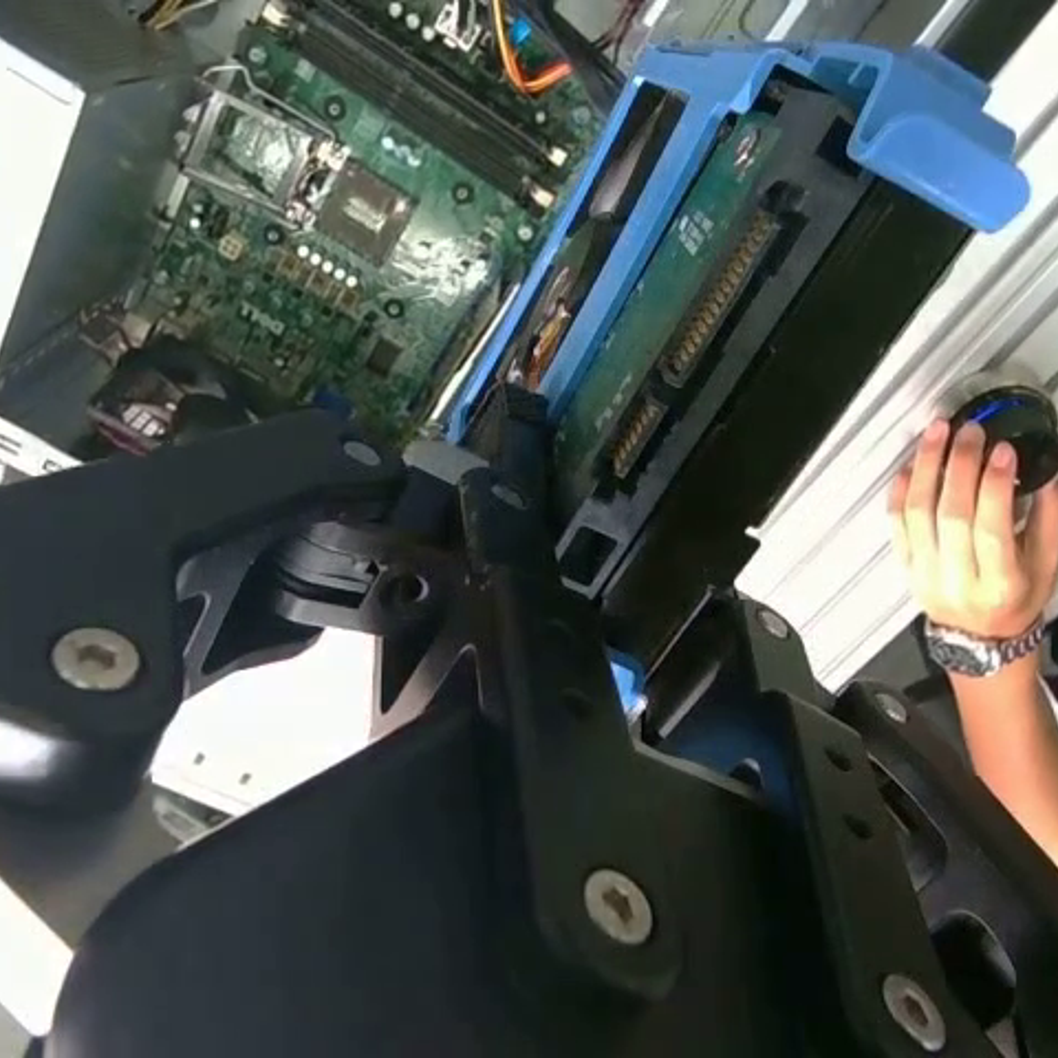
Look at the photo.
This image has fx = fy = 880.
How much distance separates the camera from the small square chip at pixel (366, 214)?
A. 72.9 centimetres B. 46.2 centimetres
B
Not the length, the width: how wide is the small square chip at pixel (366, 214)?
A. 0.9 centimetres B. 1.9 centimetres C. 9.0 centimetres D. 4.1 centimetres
D
